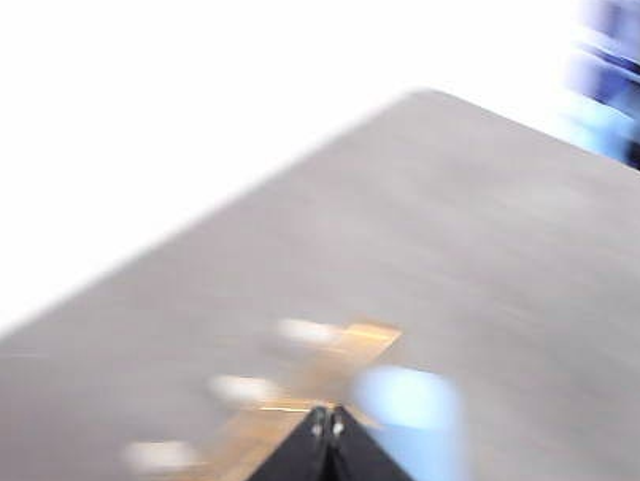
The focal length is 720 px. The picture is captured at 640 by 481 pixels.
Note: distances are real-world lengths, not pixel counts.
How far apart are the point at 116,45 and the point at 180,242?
261 mm

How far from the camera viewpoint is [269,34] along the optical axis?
91.0cm

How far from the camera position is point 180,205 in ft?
3.06

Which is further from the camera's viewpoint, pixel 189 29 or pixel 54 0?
pixel 189 29

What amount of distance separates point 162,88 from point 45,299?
280mm

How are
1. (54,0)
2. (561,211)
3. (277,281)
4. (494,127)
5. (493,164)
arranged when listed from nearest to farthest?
(54,0) < (277,281) < (561,211) < (493,164) < (494,127)

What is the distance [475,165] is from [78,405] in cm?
61.1

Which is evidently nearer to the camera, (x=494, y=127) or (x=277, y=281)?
(x=277, y=281)

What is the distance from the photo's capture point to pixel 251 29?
884mm

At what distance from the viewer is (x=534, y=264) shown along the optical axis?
0.87 m

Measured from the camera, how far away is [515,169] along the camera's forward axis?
39.74 inches

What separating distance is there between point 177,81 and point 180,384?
34.5cm

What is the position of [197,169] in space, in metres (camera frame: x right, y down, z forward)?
(-0.156, -0.091, 0.929)

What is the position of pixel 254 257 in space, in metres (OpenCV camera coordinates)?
(-0.081, 0.022, 0.893)

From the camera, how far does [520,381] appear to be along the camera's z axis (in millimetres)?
736

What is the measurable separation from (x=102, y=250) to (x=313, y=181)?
30.1 centimetres

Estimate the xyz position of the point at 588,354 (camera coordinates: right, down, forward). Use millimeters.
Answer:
(285, 122, 760)

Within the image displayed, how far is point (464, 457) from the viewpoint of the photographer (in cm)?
67.4

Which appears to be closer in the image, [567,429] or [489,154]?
[567,429]

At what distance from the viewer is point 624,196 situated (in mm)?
957

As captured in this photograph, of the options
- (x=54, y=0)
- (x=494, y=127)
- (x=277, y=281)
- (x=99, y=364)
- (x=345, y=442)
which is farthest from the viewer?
(x=494, y=127)

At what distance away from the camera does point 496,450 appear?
678 millimetres

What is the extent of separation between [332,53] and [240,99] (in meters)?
0.17
